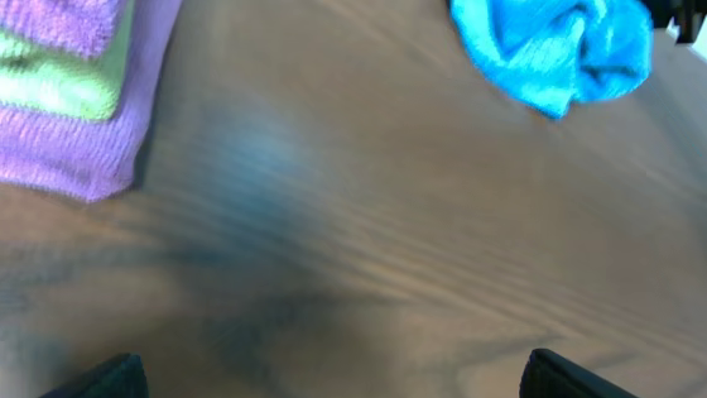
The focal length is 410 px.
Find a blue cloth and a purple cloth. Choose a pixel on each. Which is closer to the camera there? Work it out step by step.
Blue cloth: at (559, 48), depth: about 32.1 cm
Purple cloth: at (66, 156), depth: about 13.9 cm
Compare the depths: 13.9 < 32.1
Closer: purple cloth
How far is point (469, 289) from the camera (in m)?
0.238
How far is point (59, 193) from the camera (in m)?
0.157
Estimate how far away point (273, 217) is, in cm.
19.6
